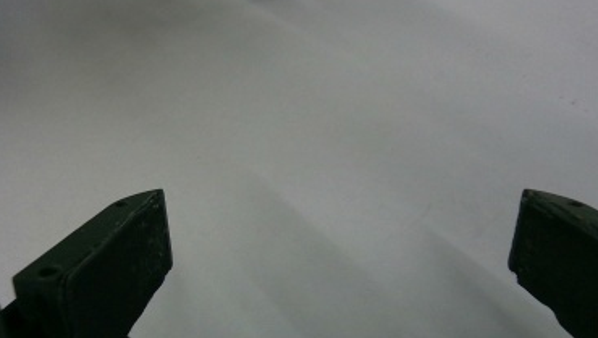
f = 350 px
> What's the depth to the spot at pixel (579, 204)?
6.9 centimeters
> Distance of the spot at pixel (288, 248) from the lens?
12.6 centimeters
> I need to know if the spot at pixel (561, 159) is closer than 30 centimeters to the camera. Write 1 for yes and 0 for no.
1
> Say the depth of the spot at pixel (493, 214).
12.4 centimeters
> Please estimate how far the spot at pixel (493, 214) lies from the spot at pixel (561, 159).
3.8 centimeters
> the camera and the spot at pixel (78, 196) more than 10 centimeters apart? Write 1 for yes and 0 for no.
1
